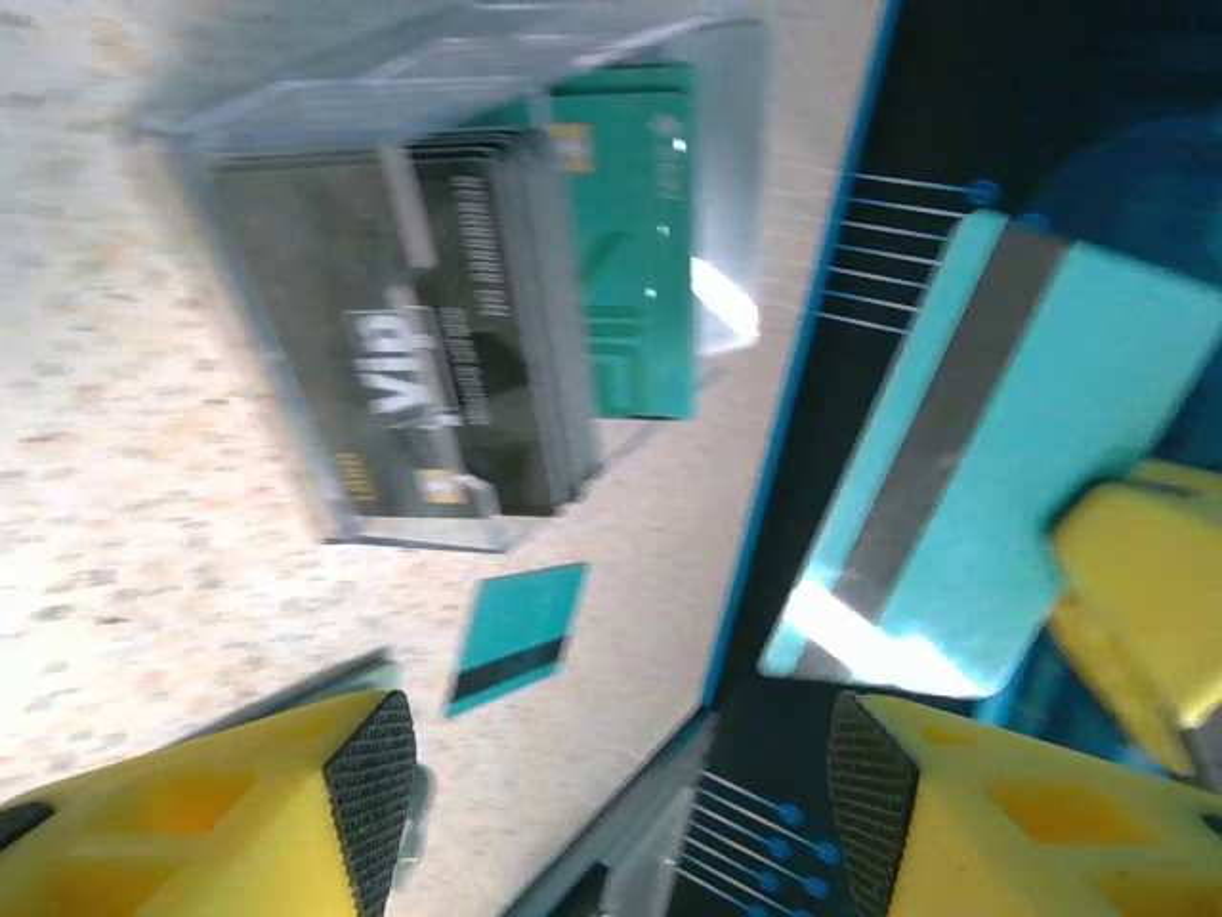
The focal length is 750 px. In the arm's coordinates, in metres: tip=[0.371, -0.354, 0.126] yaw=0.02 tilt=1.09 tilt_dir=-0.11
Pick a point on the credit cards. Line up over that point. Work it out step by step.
Credit cards: at (442, 365)
Going straight down, the gripper lands at: (96, 486)
Error right in the picture ≈ 0.050 m
Error up in the picture ≈ 0.013 m
Picture right, in the arm's axes = (cos(yaw), sin(yaw)) = (cos(0.02), sin(0.02)) = (1.000, 0.020)
Picture up, in the arm's axes = (-sin(yaw), cos(yaw)) = (-0.020, 1.000)
Move = error right · picture right + error up · picture up = 0.050 · (1.000, 0.020) + 0.013 · (-0.020, 1.000) = (0.050, 0.014) m
Goal = tip + move = (0.371, -0.354) + (0.050, 0.014) = (0.421, -0.340) m
Distance to move = √(0.050² + 0.014²) = 0.052 m
Already lined up (within 0.02 m)? 0.052 ≥ 0.02, so no
